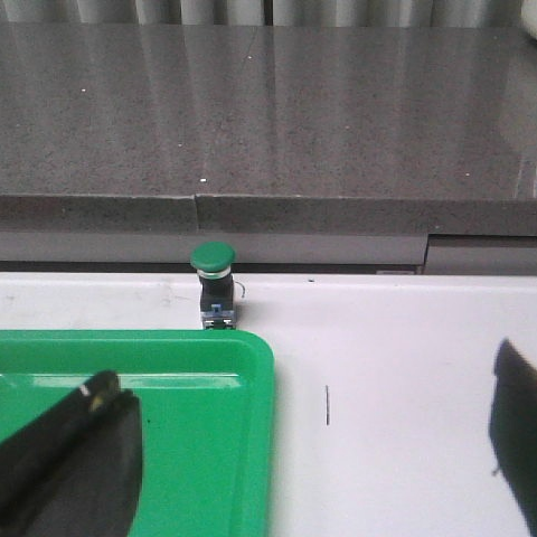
Is the green tray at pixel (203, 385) located on the left relative to the gripper in this image? (Y/N) Y.
would 20 centimeters of forward travel leave the gripper short of the green tray
(Y/N) Y.
